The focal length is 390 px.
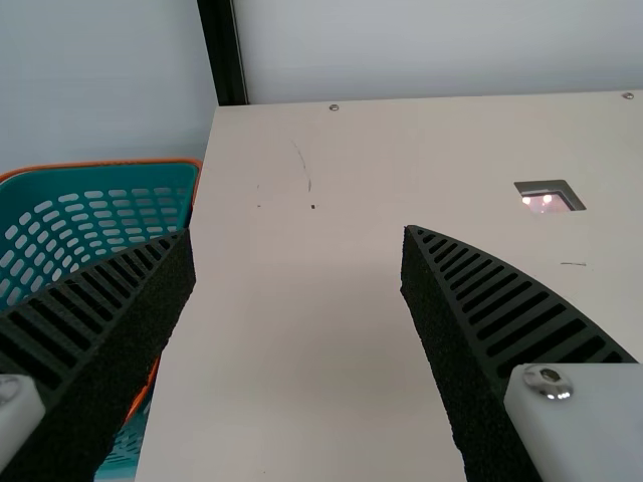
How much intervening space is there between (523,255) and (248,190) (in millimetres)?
291

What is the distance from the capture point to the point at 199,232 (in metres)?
0.395

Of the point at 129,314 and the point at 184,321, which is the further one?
the point at 184,321

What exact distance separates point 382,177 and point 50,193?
469 millimetres

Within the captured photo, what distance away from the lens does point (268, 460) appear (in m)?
0.258

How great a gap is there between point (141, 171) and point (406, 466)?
499mm

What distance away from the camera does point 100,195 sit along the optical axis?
1.904 ft

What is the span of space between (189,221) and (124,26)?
11.82 inches

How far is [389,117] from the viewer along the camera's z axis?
53.3 centimetres

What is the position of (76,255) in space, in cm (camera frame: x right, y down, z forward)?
(-38.7, 3.3, 61.5)

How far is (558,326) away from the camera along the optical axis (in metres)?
0.083

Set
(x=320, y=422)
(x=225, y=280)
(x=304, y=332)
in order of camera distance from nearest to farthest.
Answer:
(x=320, y=422) < (x=304, y=332) < (x=225, y=280)

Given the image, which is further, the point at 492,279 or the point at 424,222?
the point at 424,222

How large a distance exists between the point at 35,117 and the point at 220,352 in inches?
21.81

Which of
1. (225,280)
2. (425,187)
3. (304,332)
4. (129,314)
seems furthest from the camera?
(425,187)

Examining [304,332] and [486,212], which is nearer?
[304,332]

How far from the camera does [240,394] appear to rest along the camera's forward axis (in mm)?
287

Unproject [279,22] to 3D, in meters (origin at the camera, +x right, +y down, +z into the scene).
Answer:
(-0.056, -0.286, 0.525)

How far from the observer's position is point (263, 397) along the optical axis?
286 millimetres

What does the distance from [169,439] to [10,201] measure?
1.400ft

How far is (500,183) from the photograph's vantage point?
1.451 feet

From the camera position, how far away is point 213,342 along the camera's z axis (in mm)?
315

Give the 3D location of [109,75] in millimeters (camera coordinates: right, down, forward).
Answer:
(-312, -233, 570)
